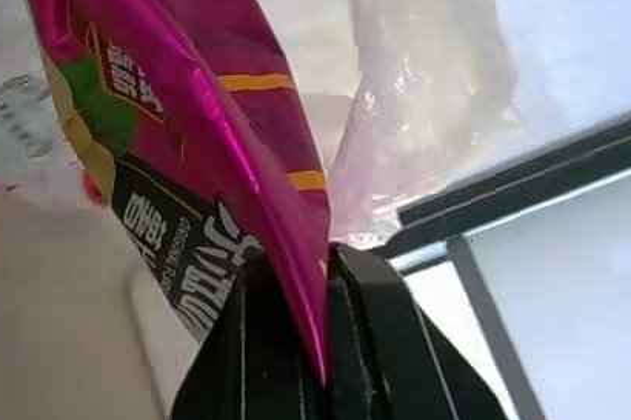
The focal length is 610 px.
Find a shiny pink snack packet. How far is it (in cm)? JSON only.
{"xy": [176, 94], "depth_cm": 8.5}
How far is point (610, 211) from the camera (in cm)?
73.1
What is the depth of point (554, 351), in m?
0.728
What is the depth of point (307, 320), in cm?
6.6
